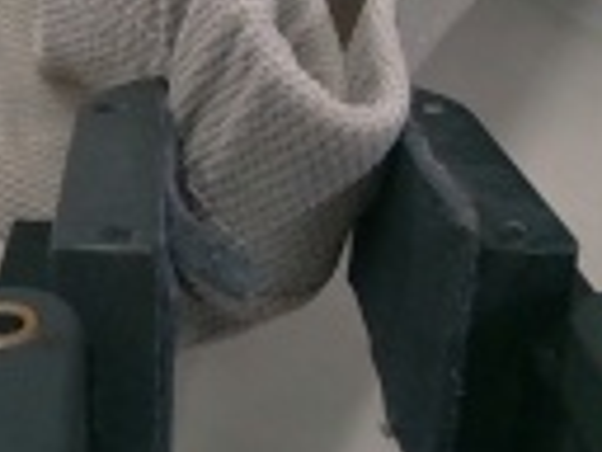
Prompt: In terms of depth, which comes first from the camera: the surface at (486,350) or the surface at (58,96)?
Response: The surface at (486,350)

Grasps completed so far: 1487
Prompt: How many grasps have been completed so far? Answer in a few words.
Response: 1487 grasps

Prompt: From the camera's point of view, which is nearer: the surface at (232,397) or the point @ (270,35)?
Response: The point @ (270,35)

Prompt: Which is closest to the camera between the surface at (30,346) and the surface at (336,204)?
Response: The surface at (30,346)

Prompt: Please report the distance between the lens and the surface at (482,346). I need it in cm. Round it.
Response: 8 cm

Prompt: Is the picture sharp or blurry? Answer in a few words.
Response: Fairly blurry

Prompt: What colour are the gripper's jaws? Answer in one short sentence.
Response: The gripper's jaws are a dark, nearly black colour.

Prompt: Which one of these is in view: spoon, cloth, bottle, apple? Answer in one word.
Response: Cloth

